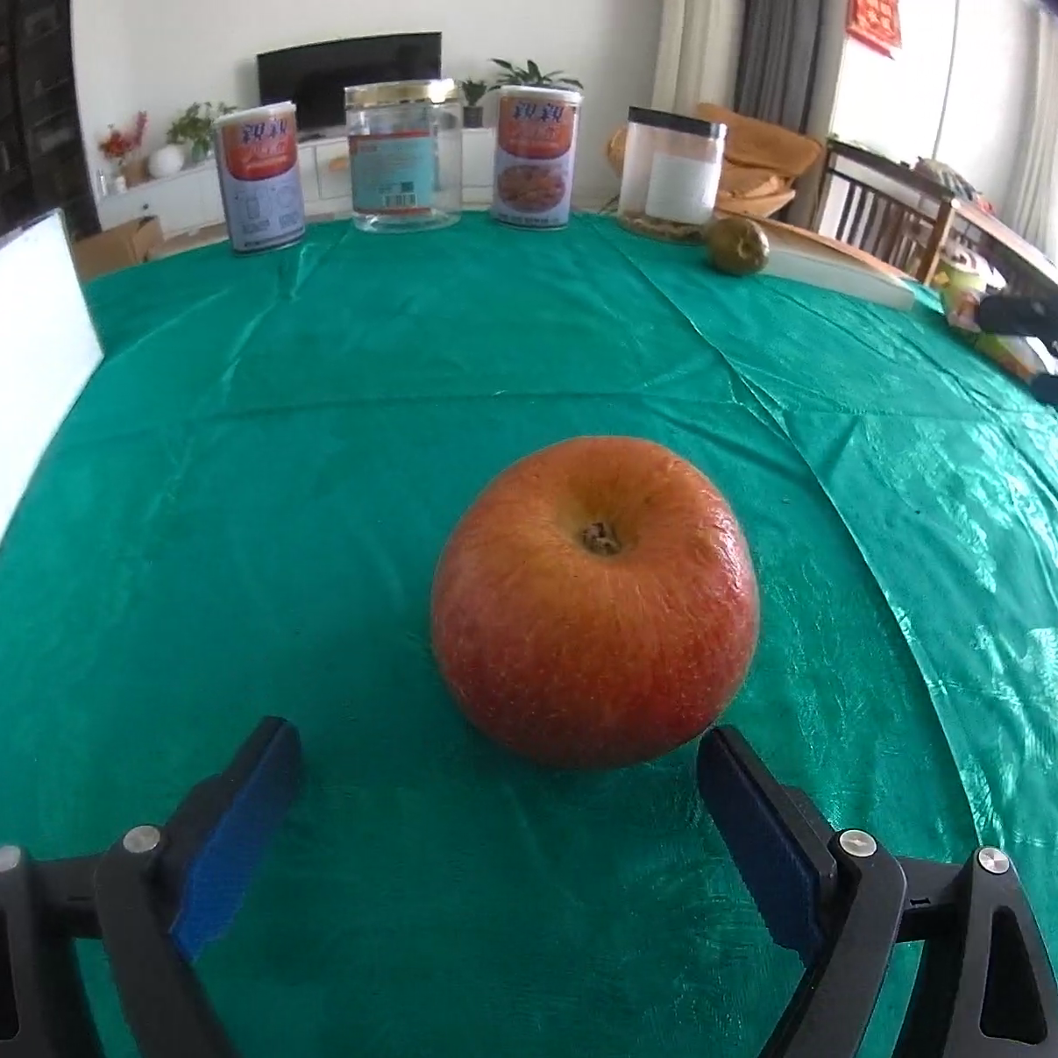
Q: How wide is the red apple from the gripper's point of view? Report lengths in cm. Answer in a sentence.
A: It's about 5.8 centimetres across.
Q: How distant is the green tablecloth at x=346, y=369 from the red apple at x=593, y=603? Report lengths in cm. Answer in a sentence.
A: That's roughly 18.2 centimetres.
Q: what is distance of the green tablecloth to the camera
Report lengths in cm. Tell me briefly.
A: Approximately 21.4 centimetres.
Q: Please tell me the depth of the red apple as seen from the camera. Report lengths in cm. Answer in a sentence.
A: That's 8.0 centimetres.
